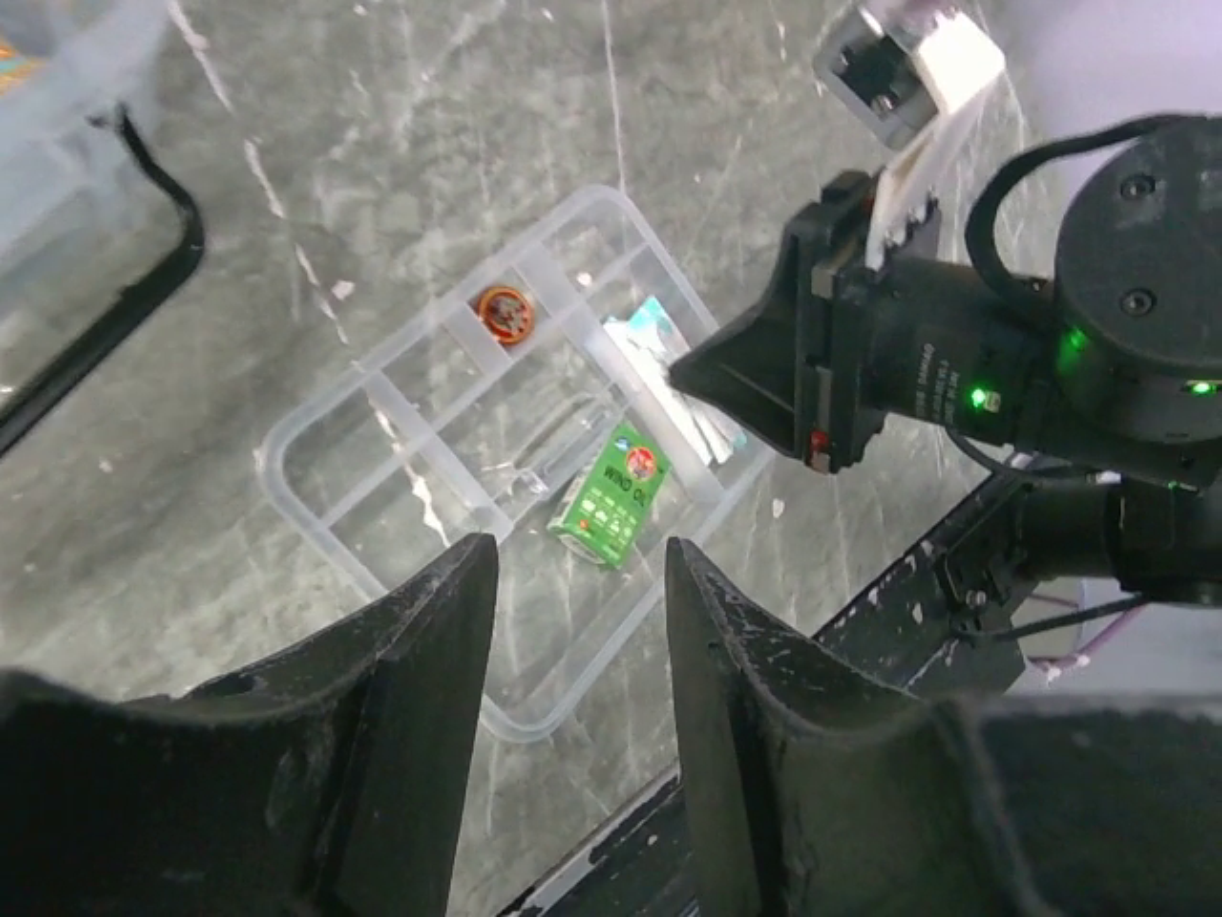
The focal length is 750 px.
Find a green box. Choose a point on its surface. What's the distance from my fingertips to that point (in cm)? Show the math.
Where the fingertips would meet: pixel (614, 558), depth ≈ 14.9 cm
Green box: pixel (604, 507), depth ≈ 32.4 cm
Forward = object depth - fingertip depth = 32.4 - 14.9 = 17.5 cm
Right of the fingertips ≈ -0.3 cm
Down from the fingertips ≈ 0.0 cm
Distance = sqrt(forward^2 + right^2 + down^2) = sqrt(17.5^2 + (-0.3)^2 + 0.0^2) = 17.5 cm
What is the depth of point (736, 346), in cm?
30.6
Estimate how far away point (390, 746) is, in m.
0.08
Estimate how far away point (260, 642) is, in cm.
26.8
